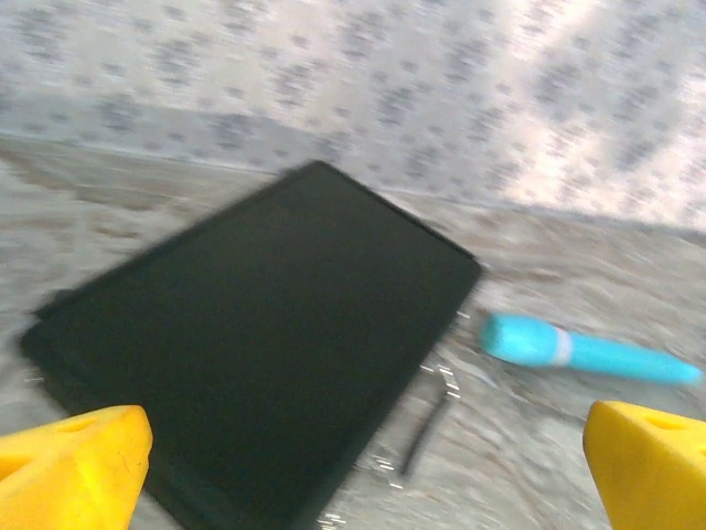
I want to know the distance between the gripper fingertips and the teal pen. I need it in cm.

around 31.9cm

